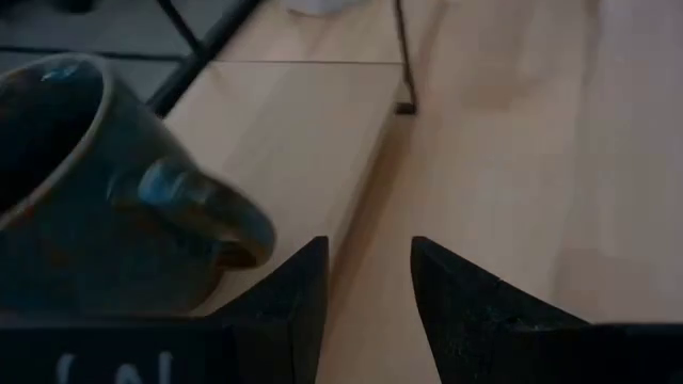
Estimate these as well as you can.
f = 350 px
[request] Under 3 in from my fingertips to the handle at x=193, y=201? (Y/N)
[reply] Y
